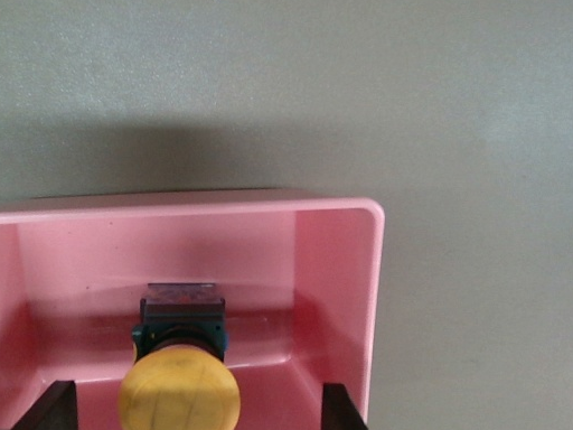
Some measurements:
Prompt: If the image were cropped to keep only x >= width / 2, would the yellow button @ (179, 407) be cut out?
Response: Yes.

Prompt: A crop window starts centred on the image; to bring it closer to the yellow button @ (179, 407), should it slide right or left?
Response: Left.

